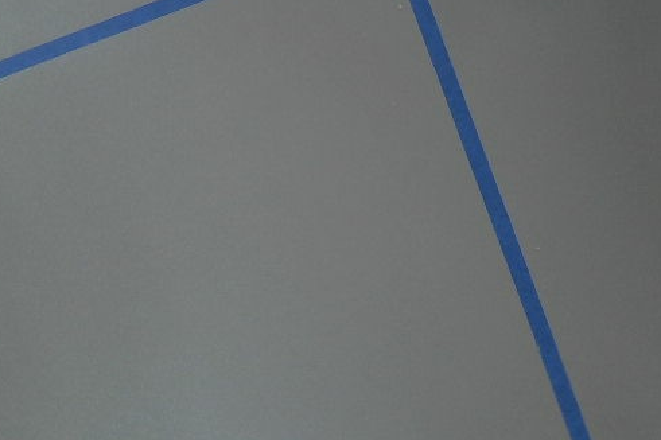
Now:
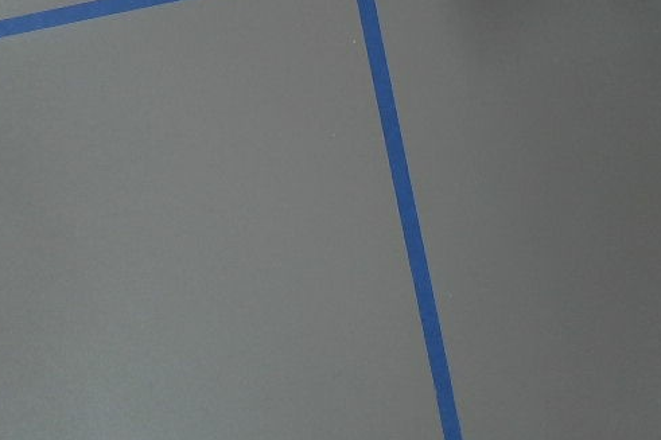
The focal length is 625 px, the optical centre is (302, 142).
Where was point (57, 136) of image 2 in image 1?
[119, 148]
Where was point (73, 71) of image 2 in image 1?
[126, 82]
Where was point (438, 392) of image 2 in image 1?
[540, 348]
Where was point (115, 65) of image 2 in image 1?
[165, 69]
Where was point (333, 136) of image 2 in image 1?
[393, 105]
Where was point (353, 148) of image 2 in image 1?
[415, 114]
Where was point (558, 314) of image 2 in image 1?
[651, 250]
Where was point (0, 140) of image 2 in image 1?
[65, 161]
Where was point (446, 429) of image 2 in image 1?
[555, 385]
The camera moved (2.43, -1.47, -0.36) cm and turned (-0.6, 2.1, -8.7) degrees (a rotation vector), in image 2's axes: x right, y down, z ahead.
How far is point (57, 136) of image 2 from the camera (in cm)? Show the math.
In image 1: (119, 148)
Lens distortion: small
Corrected for the turn = (119, 148) rotated by (0.6, -2.1, 8.7) degrees = (96, 112)
Parallax in x = 96 - 57 = 39 px
Pixels from centre = 96 - 302 = -206 px
Depth = (focal length * move right - pixels from centre * move ahead) / parallax = (625 * 2.43 - (-206) * (-0.36)) / 39 = (1518.75 - 74.16) / 39 = 1444.59 / 39 = 37.0 cm
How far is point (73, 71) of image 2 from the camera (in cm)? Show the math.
In image 1: (126, 82)
Lens distortion: small
Corrected for the turn = (126, 82) rotated by (0.6, -2.1, 8.7) degrees = (113, 47)
Parallax in x = 113 - 73 = 40 px
Pixels from centre = 113 - 302 = -189 px
Depth = (focal length * move right - pixels from centre * move ahead) / parallax = (625 * 2.43 - (-189) * (-0.36)) / 40 = (1518.75 - 68.04) / 40 = 1450.71 / 40 = 36.3 cm
